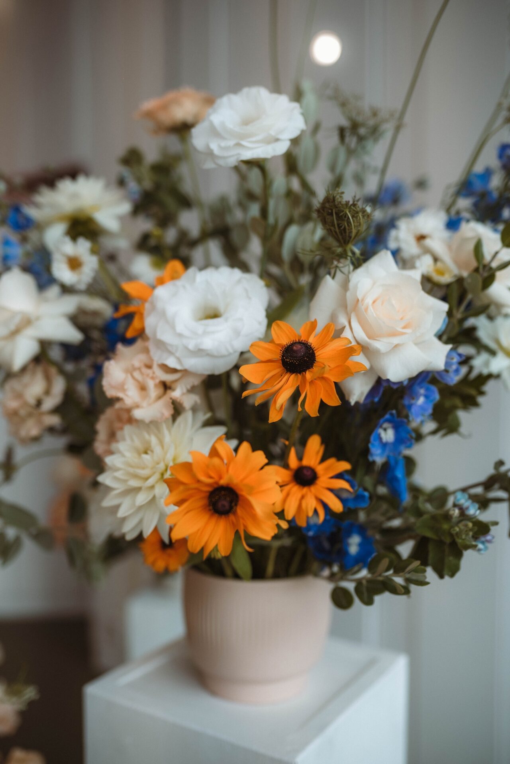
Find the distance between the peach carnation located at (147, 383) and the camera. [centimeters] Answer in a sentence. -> From where the picture was taken, the peach carnation located at (147, 383) is about 80.7 cm away.
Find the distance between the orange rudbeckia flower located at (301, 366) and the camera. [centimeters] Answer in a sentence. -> From where the picture was taken, the orange rudbeckia flower located at (301, 366) is about 70.1 cm away.
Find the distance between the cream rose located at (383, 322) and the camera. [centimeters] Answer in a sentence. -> From where the picture was taken, the cream rose located at (383, 322) is about 73.6 cm away.
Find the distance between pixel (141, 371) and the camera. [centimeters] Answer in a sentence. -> From where the picture was taken, pixel (141, 371) is about 81.4 cm away.
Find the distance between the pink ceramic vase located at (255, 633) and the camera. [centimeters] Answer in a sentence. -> From where the picture was taken, the pink ceramic vase located at (255, 633) is about 92.2 cm away.
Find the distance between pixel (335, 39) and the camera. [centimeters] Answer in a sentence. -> From where the picture was taken, pixel (335, 39) is about 122.3 cm away.
